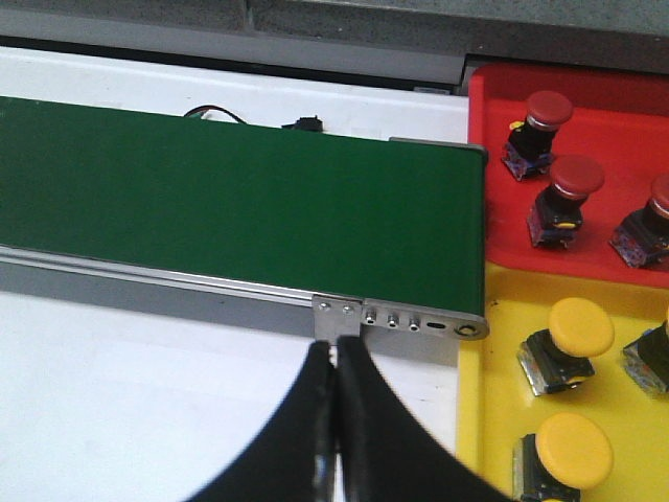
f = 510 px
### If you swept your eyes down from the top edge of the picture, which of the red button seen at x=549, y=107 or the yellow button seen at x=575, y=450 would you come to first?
the red button

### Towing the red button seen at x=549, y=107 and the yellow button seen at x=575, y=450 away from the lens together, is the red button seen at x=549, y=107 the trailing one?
no

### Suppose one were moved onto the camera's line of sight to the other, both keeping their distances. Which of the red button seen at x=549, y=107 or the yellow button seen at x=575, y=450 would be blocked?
the red button

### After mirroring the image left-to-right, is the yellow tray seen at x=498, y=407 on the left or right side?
left

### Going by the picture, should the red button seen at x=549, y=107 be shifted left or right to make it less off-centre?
left

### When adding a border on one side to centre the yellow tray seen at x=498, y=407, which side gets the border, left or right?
right

